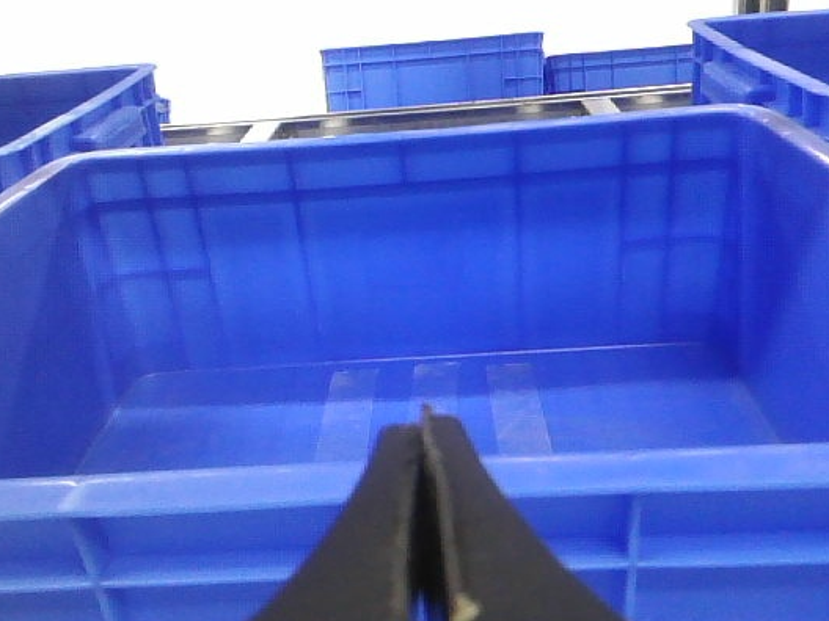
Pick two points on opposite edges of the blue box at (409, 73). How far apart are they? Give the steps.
Physical size ≈ 41.6 cm
Edge pixels: (325, 81), (541, 63)
Apparent size = √((541 − 325)² + (81 − 63)²) = 217 px
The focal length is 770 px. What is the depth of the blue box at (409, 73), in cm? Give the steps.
Distance from the camera = focal length × physical size ÷ apparent size = 770 × 41.6 ÷ 217 = 147.6 cm
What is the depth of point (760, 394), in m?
0.45
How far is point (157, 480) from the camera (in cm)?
19.7
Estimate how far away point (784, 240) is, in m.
0.41
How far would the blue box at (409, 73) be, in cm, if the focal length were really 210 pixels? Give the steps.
Distance from the camera = focal length × physical size ÷ apparent size = 210 × 41.6 ÷ 217 = 40.3 cm
